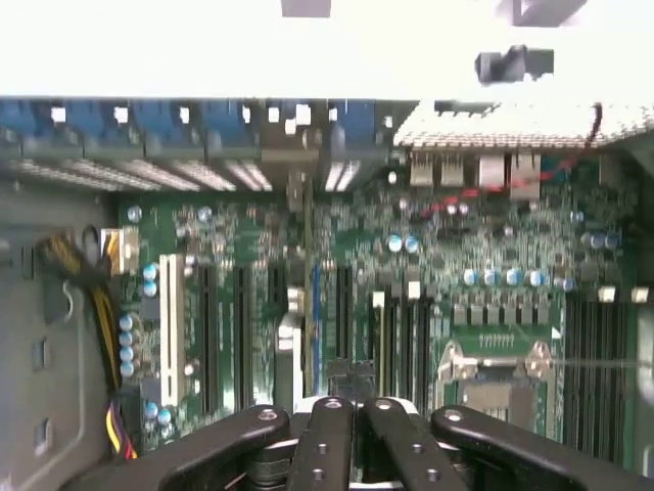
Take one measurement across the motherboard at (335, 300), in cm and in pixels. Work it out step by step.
Actual size: about 29.3 cm
Edge pixels: (121, 303), (609, 297)
Size in the image = sqrt((609 - 121)^2 + (303 - 297)^2) = 488 px
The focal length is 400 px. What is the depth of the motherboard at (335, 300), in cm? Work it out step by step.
Distance from the camera = focal length * actual size / size in the image = 400 * 29.3 / 488 = 24.0 cm
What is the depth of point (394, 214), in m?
0.248
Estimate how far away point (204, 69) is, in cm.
9.4
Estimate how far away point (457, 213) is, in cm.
24.5
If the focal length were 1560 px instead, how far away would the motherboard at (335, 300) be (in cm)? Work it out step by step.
Distance from the camera = focal length * actual size / size in the image = 1560 * 29.3 / 488 = 93.7 cm
